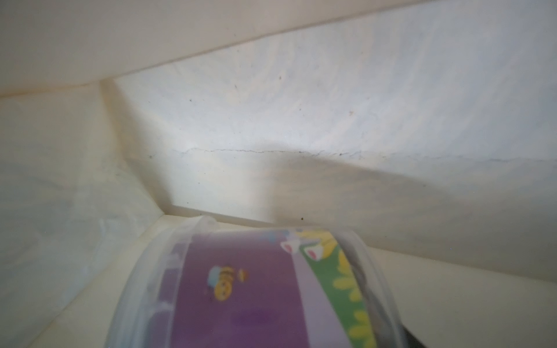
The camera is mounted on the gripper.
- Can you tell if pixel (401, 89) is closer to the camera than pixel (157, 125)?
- yes
